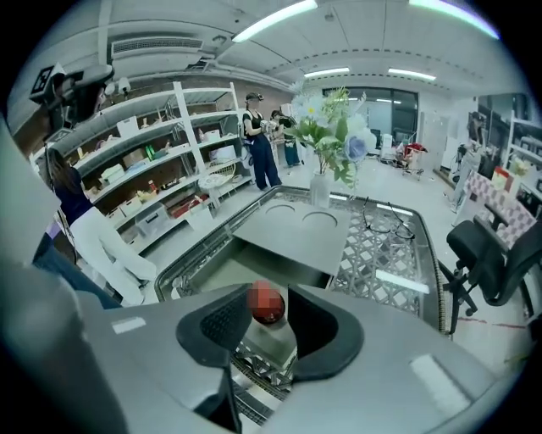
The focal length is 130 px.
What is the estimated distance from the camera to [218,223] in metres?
1.723

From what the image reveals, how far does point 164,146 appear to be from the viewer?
1599 millimetres

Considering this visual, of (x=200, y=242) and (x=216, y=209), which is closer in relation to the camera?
(x=200, y=242)

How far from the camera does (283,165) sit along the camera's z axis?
3623 mm

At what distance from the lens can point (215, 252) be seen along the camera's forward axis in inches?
14.18

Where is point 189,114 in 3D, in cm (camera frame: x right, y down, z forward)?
(-150.8, -195.5, 171.9)

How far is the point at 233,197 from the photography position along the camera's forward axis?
234.3 cm

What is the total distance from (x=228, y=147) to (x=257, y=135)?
24.27 inches

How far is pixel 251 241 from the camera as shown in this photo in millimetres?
269

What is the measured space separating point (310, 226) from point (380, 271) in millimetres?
189

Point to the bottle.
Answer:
[268,307]

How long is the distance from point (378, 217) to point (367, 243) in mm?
135

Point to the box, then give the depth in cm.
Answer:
(297, 233), 26.6 cm

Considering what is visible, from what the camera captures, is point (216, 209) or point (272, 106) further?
point (272, 106)

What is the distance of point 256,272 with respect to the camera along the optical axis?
0.883 ft

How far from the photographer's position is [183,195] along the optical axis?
6.840ft

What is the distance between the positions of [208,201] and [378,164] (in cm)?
420.4

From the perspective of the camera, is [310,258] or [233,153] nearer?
[310,258]

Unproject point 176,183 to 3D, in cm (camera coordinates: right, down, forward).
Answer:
(-134.8, -52.0, 155.2)
